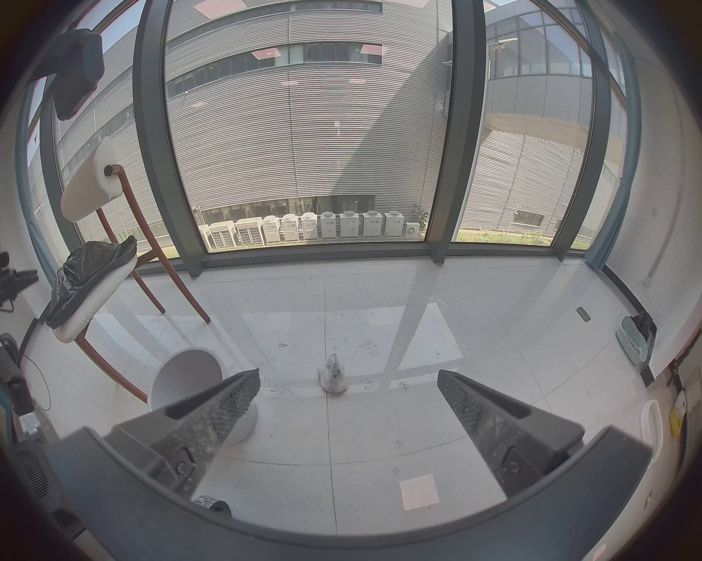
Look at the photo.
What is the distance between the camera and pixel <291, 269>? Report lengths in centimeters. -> 94.9
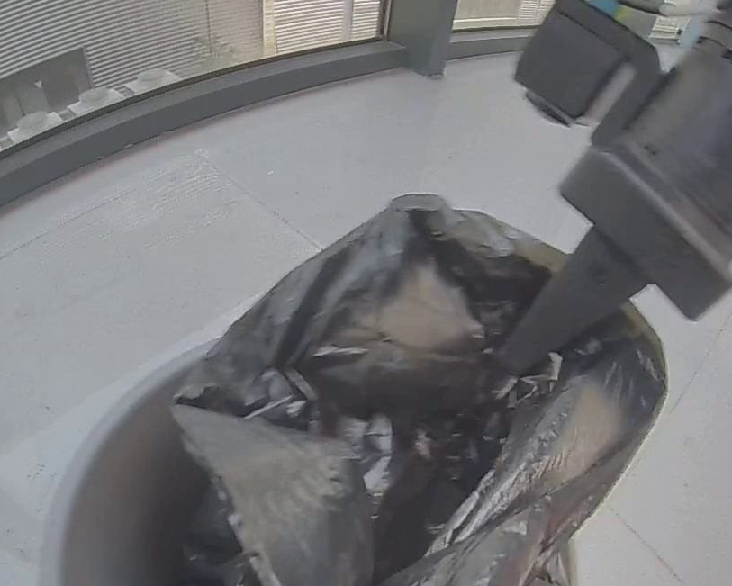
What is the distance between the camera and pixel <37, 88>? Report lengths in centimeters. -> 70.2
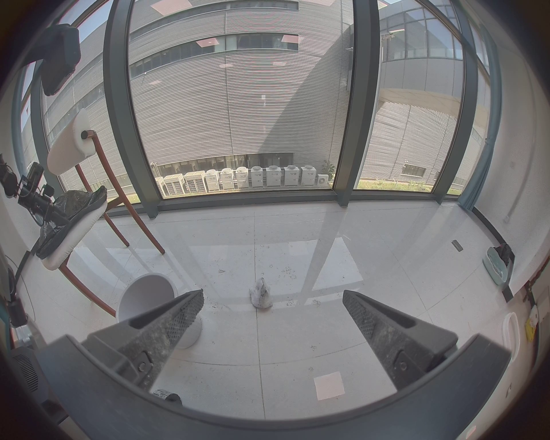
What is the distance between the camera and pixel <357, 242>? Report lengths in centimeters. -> 73.0
